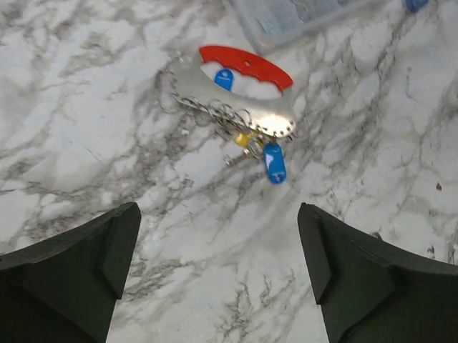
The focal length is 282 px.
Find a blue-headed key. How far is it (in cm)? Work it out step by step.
Location: (273, 163)
Edge pixels: (270, 143), (278, 183)
Span in pixels = √((278 - 270)² + (183 - 143)²) = 41 px
Physical span ≈ 4.7 cm
Depth = focal length × physical span / span in pixels = 282 × 4.7 / 41 = 32.3 cm
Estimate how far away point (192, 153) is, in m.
0.32
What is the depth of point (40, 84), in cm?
31.0
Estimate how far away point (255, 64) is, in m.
0.34
